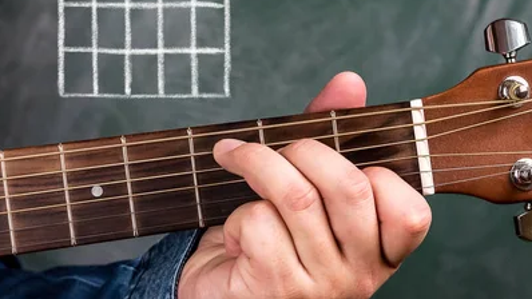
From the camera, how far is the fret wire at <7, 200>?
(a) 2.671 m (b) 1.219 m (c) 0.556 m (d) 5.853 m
(c) 0.556 m
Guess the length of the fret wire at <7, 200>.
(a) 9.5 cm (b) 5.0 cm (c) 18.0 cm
(b) 5.0 cm
